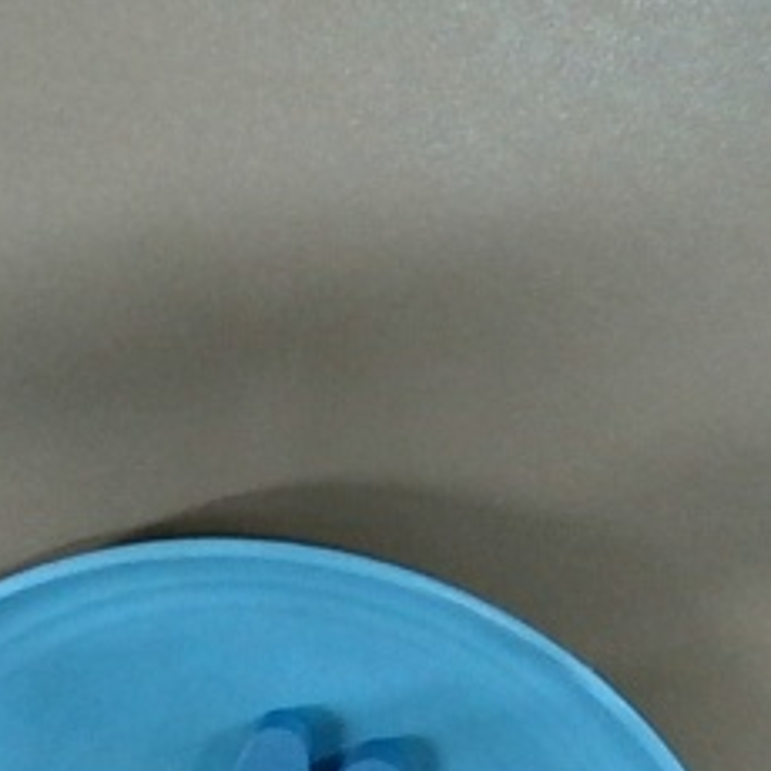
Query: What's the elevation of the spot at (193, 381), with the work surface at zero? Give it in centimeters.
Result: 0.0 centimetres
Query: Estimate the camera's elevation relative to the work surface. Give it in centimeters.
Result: 23.9 centimetres
